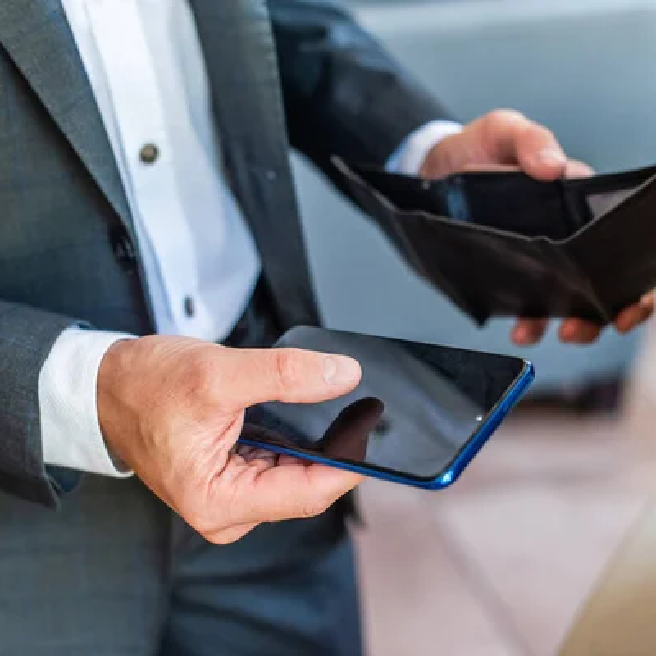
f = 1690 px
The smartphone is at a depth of 76 cm.
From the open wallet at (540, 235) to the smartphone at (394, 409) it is 17 cm.
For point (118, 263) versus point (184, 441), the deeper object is point (118, 263).
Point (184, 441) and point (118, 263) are 18 cm apart.
